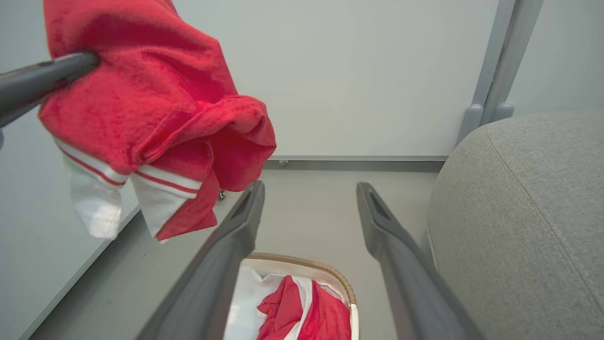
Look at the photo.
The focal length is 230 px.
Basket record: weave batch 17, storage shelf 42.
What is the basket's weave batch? Batch 17
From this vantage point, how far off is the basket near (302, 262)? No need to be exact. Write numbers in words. four hundred one millimetres
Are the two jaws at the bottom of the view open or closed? They are open.
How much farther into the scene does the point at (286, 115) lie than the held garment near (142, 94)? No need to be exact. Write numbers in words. five hundred forty-one millimetres
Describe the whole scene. Two dark gripper fingers reach in from the bottom of the view, above a basket holding red and white fabric. At the upper left, another dark tool holds up a red cloth with white, red-striped edges. Pale panels stand behind, and a grey upholstered piece is on the right.
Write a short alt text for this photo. A robot gripper's view of red and white fabric held up near a basket on a grey floor.
